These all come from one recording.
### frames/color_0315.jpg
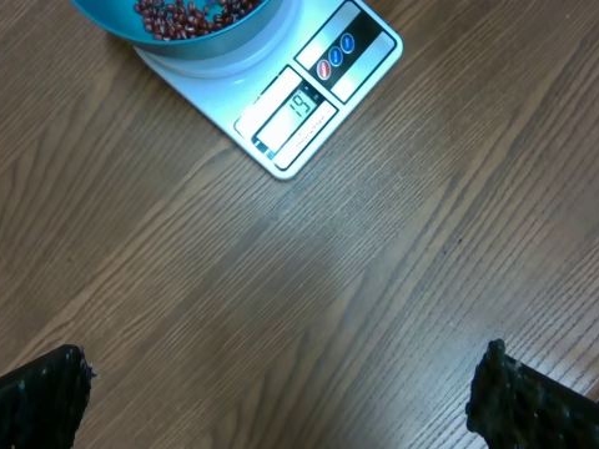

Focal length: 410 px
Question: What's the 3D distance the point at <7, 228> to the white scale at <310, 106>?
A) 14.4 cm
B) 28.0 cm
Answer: B

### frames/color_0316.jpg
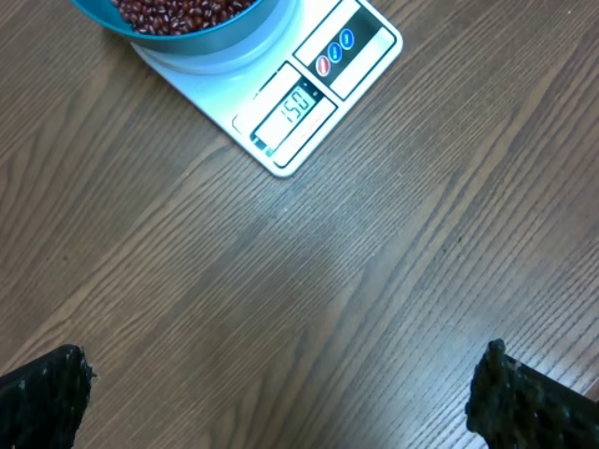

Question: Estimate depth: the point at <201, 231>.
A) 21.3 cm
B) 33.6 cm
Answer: B

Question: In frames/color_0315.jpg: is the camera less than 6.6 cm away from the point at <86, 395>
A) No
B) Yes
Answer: A

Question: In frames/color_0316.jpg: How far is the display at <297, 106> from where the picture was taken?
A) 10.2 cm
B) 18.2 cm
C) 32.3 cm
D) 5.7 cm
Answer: C

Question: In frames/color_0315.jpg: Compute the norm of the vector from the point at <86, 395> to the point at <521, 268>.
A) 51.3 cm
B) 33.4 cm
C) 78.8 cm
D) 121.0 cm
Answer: B

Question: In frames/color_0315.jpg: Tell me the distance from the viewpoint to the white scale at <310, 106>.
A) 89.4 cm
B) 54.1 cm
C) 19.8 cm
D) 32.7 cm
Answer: D

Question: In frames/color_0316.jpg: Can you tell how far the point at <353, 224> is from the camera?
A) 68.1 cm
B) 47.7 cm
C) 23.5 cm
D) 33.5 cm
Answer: D

